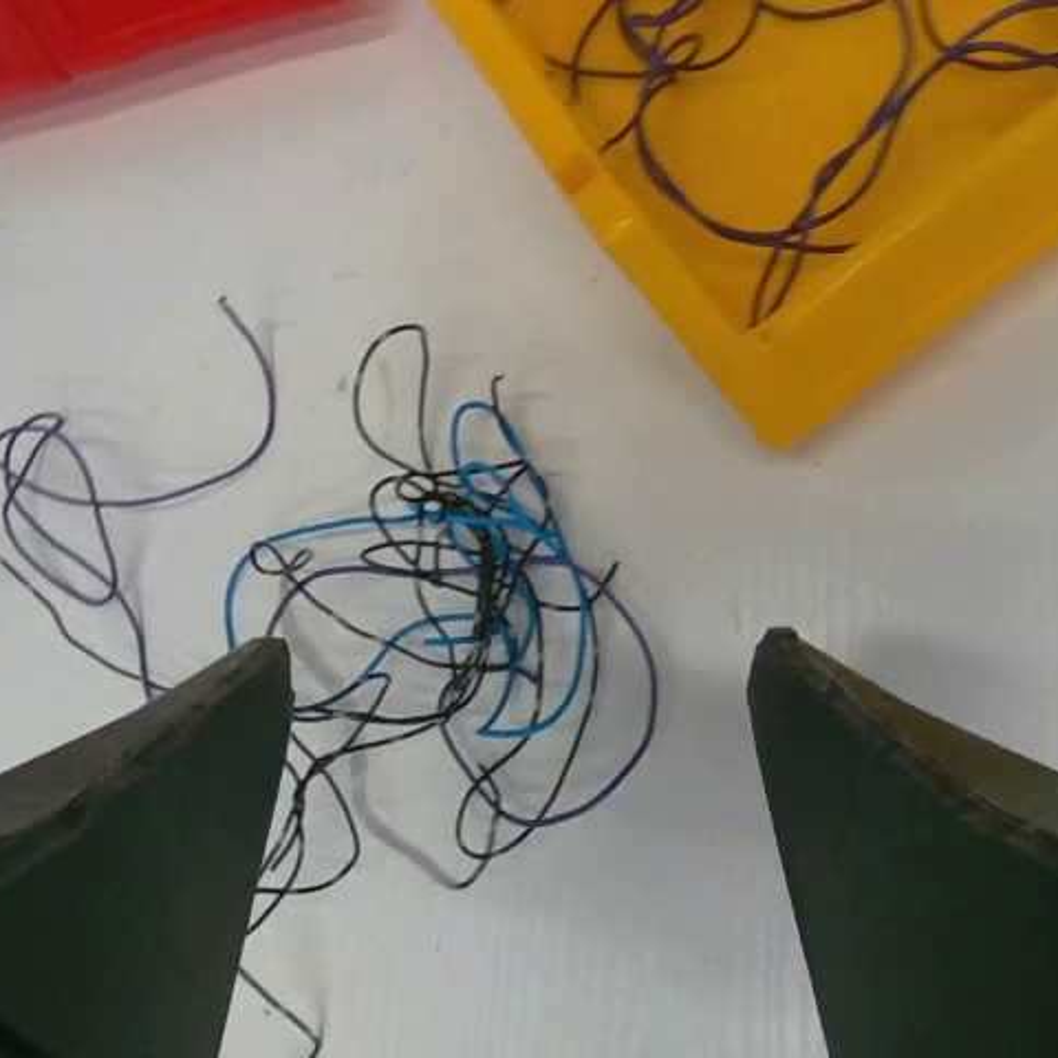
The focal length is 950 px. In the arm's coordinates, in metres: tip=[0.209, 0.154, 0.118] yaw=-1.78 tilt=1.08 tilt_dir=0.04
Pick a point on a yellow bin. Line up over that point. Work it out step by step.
Yellow bin: at (1023, 153)
Where the gripper would land: (696, 661)
Offset right in the image ≈ 0.081 m
Offset up in the image ≈ 0.097 m
Image right, in the arm's axes = (cos(yaw), sin(yaw)) = (cos(-1.78), sin(-1.78)) = (-0.208, -0.978)
Image up, in the arm's axes = (-sin(yaw), cos(yaw)) = (0.978, -0.208)
Move = offset right × image right + offset up × image up = 0.081 × (-0.208, -0.978) + 0.097 × (0.978, -0.208) = (0.078, -0.099) m
Goal = tip + move = (0.209, 0.154) + (0.078, -0.099) = (0.287, 0.055) m
Length of the move = √(0.078² + (-0.099)²) = 0.126 m
Lined up to begin with (within 0.02 m)? 0.126 ≥ 0.02, so no
